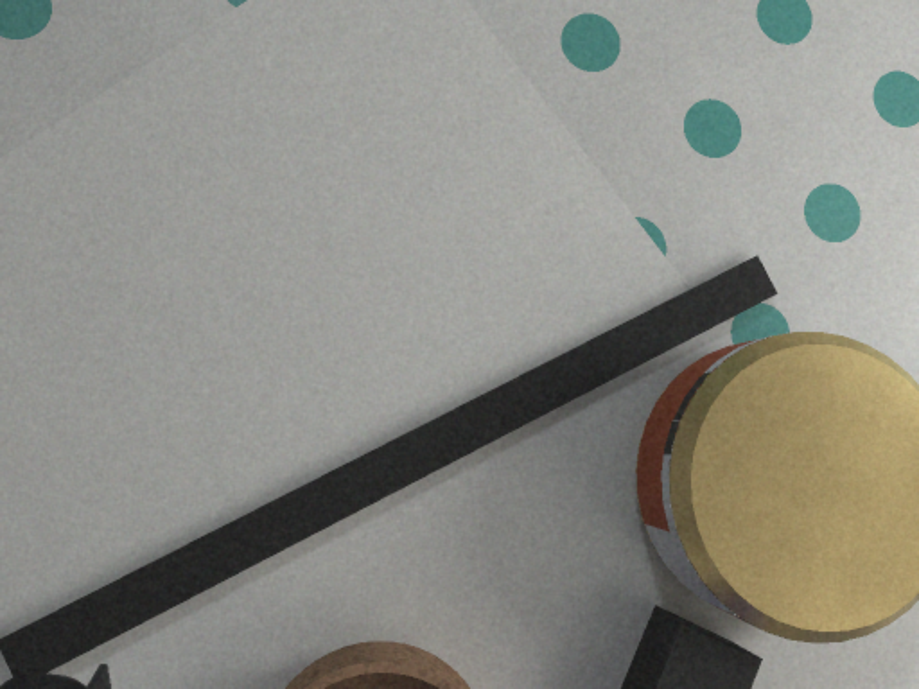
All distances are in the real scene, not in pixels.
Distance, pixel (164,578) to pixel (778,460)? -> 6.8 inches
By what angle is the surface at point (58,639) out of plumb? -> 90 degrees
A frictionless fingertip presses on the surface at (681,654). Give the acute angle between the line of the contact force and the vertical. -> 1 degree
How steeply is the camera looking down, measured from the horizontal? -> 81 degrees
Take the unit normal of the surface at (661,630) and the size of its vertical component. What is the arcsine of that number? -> 0 degrees
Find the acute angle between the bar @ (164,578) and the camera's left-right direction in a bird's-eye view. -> 27 degrees
